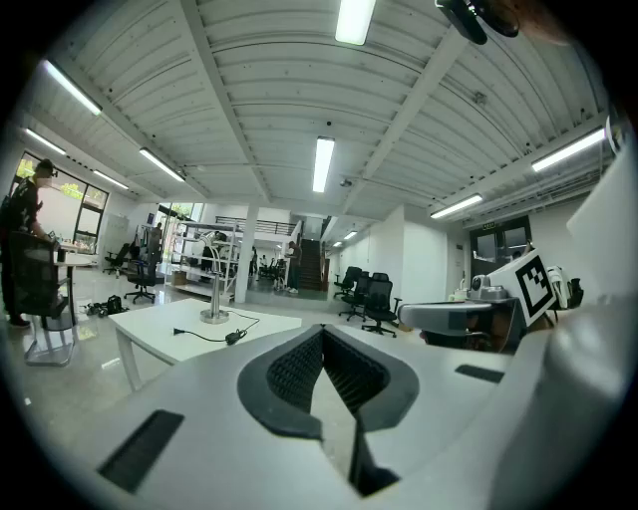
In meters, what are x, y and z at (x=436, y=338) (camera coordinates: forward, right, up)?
(0.149, 0.147, -0.108)

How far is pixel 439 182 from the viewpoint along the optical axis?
7.304 feet

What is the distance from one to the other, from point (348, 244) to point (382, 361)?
16.530ft

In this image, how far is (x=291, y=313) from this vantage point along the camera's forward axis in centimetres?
334.7

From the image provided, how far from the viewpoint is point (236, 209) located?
439.2 centimetres

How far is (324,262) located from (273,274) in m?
1.647

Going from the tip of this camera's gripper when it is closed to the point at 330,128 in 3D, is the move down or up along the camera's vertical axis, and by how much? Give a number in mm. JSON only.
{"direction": "up", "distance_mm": 1673}

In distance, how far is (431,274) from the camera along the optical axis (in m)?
3.058

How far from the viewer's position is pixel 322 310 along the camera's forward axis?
12.548 feet

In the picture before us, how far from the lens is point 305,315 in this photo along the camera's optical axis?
3341 mm

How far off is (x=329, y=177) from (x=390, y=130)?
146.3 centimetres

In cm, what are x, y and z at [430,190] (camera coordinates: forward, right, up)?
(252.5, 221.9, 127.6)

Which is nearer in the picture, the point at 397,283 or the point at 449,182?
the point at 449,182

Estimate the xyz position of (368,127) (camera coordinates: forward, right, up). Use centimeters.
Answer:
(150.8, 59.9, 158.6)

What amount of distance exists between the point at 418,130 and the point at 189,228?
5282mm

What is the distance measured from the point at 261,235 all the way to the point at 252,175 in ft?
7.400

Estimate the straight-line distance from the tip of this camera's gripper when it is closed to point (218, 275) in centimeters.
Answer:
76.3

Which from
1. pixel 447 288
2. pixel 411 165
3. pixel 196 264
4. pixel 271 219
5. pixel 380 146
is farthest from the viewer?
pixel 271 219

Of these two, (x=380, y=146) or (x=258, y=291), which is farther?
(x=258, y=291)

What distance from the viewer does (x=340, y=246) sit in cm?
495.2

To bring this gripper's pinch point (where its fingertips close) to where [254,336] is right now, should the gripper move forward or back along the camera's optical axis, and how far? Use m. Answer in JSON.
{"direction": "forward", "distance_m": 0.461}

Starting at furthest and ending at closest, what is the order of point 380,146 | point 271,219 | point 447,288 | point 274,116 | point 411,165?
point 271,219 > point 447,288 > point 411,165 > point 380,146 > point 274,116

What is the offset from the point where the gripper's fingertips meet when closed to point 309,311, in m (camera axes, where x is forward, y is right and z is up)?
(3.610, -0.285, -1.431)

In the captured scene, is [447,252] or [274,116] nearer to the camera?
[274,116]

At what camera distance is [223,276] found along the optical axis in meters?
3.092

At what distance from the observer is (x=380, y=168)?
7.383ft

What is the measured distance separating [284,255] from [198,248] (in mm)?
4078
